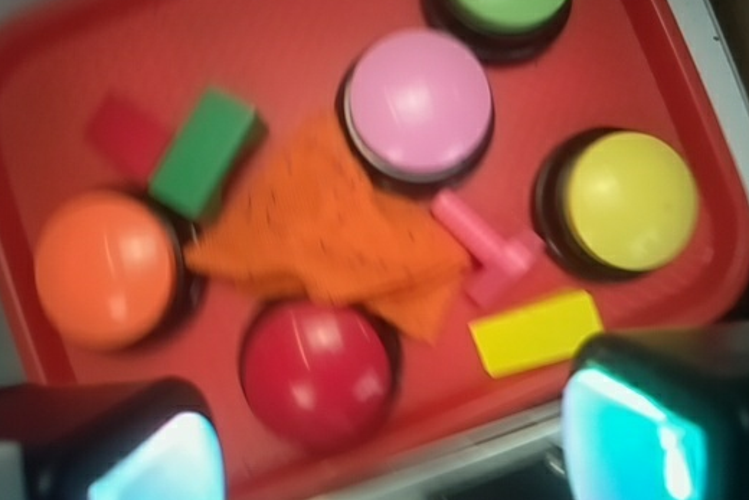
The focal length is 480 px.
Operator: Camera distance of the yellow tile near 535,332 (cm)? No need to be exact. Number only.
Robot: 25
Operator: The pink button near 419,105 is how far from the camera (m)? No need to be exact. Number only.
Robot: 0.23
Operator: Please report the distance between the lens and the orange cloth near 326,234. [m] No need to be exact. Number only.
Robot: 0.23
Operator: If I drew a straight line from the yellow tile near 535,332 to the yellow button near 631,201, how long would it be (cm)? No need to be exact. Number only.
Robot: 8
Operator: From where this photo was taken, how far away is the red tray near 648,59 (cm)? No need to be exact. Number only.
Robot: 27
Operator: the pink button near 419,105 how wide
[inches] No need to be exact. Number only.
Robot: 3
